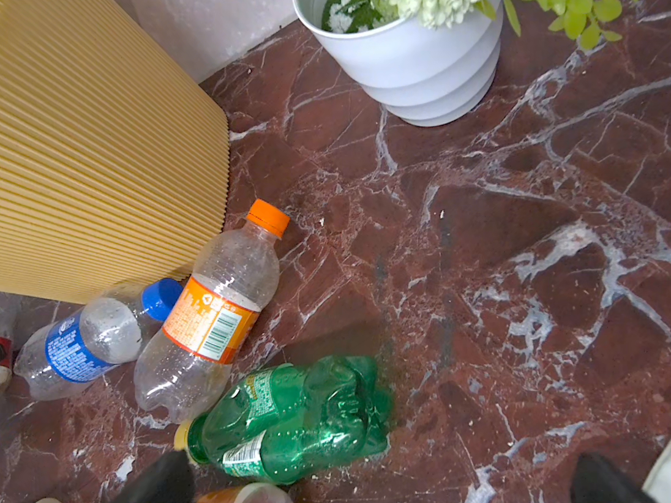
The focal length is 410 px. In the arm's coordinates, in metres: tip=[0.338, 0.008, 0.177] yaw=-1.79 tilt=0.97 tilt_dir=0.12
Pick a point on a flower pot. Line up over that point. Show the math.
Flower pot: at (425, 70)
Where the gripper would land: (501, 450)
Gap right in the image ≈ -0.007 m
Gap up in the image ≈ 0.195 m
Image right, in the arm's axes = (cos(yaw), sin(yaw)) = (cos(-1.79), sin(-1.79)) = (-0.217, -0.976)
Image up, in the arm's axes = (-sin(yaw), cos(yaw)) = (0.976, -0.217)
Move = gap right × image right + gap up × image up = -0.007 × (-0.217, -0.976) + 0.195 × (0.976, -0.217) = (0.192, -0.035) m
Target = tip + move = (0.338, 0.008) + (0.192, -0.035) = (0.530, -0.027) m
Length of the move = √(0.192² + (-0.035)²) = 0.195 m
Lined up before the move (within 0.02 m)? 0.195 ≥ 0.02, so no
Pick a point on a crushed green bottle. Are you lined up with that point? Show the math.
Crushed green bottle: at (299, 421)
Where the gripper would land: (501, 450)
Gap right in the image ≈ -0.103 m
Gap up in the image ≈ 0.014 m
Image right, in the arm's axes = (cos(yaw), sin(yaw)) = (cos(-1.79), sin(-1.79)) = (-0.217, -0.976)
Image up, in the arm's axes = (-sin(yaw), cos(yaw)) = (0.976, -0.217)
Move = gap right × image right + gap up × image up = -0.103 × (-0.217, -0.976) + 0.014 × (0.976, -0.217) = (0.036, 0.097) m
Target = tip + move = (0.338, 0.008) + (0.036, 0.097) = (0.374, 0.105) m
Length of the move = √(0.036² + 0.097²) = 0.103 m
Lined up (within 0.02 m)? 0.103 ≥ 0.02, so no
